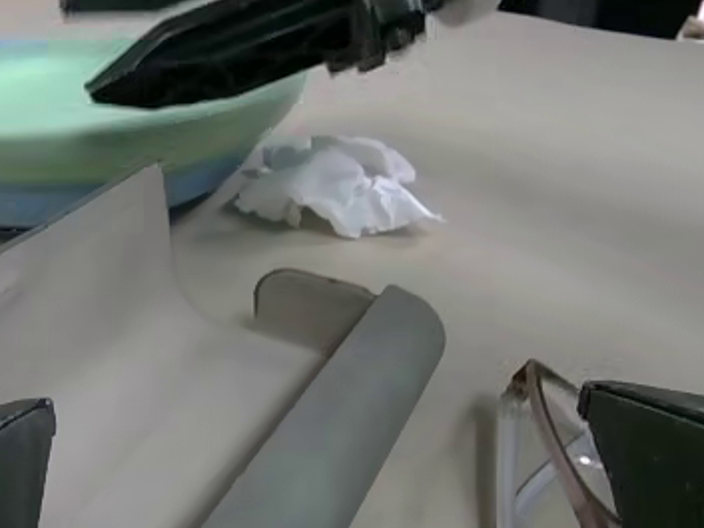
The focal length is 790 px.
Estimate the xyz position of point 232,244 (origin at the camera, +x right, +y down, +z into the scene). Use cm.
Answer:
(-4.4, -0.7, 29.0)

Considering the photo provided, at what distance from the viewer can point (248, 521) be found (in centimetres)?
13.9

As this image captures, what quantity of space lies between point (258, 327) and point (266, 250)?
57 millimetres

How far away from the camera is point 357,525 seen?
0.184m

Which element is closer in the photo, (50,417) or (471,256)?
(50,417)

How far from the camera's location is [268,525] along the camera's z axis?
0.139 meters

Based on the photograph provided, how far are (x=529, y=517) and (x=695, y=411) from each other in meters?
0.111

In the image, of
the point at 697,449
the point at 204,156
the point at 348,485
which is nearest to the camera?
the point at 697,449

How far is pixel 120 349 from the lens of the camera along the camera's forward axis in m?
0.216

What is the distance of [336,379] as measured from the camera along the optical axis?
176 millimetres

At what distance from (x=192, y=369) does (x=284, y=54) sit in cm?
9.0

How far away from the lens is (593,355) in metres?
0.253

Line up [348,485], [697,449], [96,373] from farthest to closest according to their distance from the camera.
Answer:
[96,373]
[348,485]
[697,449]

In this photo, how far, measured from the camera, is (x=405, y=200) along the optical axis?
30.9 centimetres

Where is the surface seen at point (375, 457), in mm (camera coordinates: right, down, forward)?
(5, 42, 170)

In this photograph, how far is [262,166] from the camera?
0.340 metres

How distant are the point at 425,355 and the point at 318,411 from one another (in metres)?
0.043

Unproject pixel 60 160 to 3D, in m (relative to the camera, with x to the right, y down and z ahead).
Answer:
(-0.095, -0.034, 0.250)

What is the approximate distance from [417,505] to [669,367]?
10.4cm

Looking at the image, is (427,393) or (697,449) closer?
(697,449)

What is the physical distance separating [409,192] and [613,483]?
9.99 inches

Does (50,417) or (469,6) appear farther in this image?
(469,6)

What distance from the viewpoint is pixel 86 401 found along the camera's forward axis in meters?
0.200
